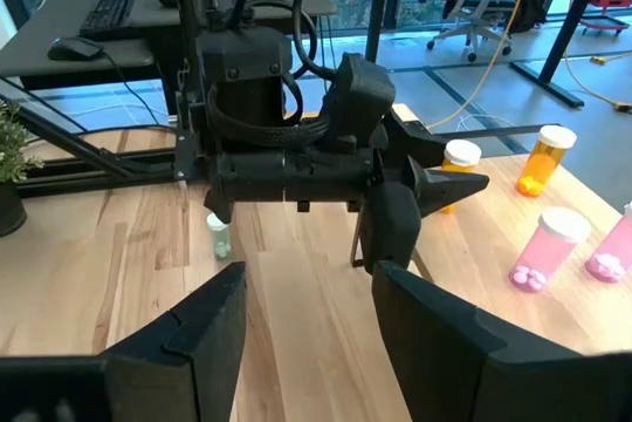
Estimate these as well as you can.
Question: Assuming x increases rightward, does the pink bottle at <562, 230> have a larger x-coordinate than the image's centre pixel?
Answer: yes

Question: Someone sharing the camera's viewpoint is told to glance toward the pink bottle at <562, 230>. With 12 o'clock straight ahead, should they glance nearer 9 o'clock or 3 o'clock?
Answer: 3 o'clock

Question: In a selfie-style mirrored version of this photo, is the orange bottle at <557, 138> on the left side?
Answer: yes

